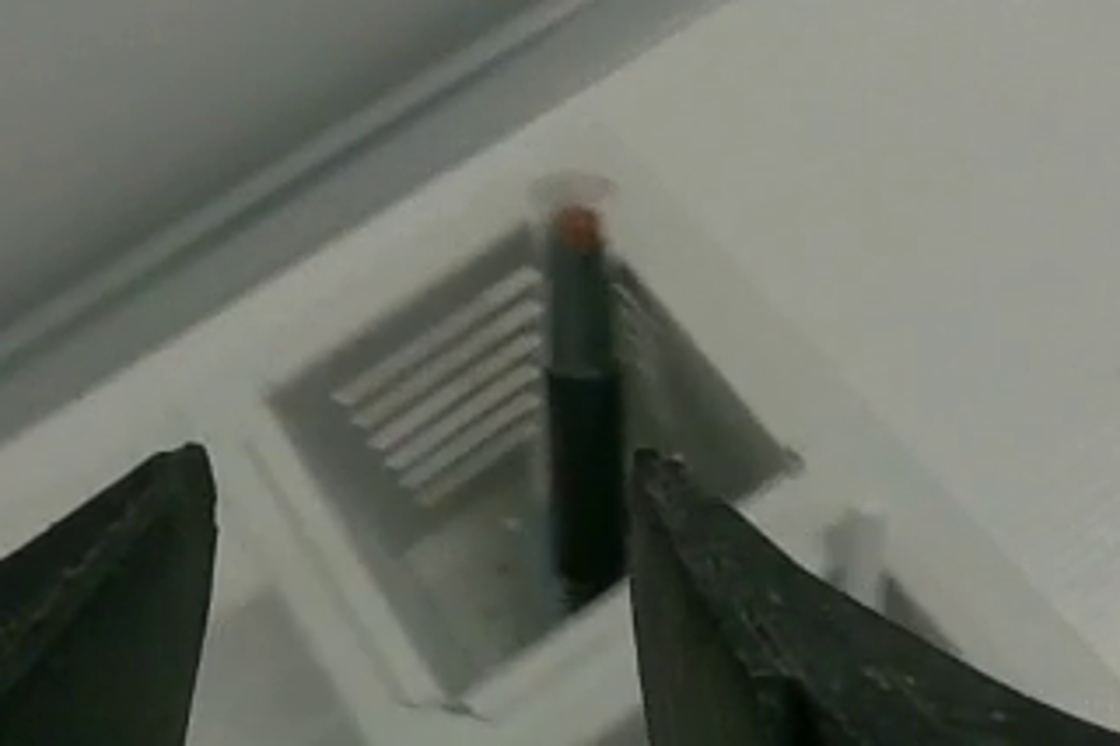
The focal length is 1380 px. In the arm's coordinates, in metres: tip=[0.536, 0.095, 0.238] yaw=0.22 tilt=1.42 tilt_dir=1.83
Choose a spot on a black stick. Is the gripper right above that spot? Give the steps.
Black stick: at (579, 418)
Where the gripper would land: (606, 707)
Offset right in the picture: about -0.005 m
Offset up in the picture: about 0.062 m
Picture right, in the arm's axes = (cos(yaw), sin(yaw)) = (cos(0.22), sin(0.22)) = (0.976, 0.218)
Picture up, in the arm's axes = (-sin(yaw), cos(yaw)) = (-0.218, 0.976)
Move = offset right * picture right + offset up * picture up = -0.005 * (0.976, 0.218) + 0.062 * (-0.218, 0.976) = (-0.018, 0.059) m
Goal = tip + move = (0.536, 0.095) + (-0.018, 0.059) = (0.518, 0.154) m
Distance to move = sqrt((-0.018)^2 + 0.059^2) = 0.062 m
Lined up (within 0.02 m)? 0.062 >= 0.02, so no
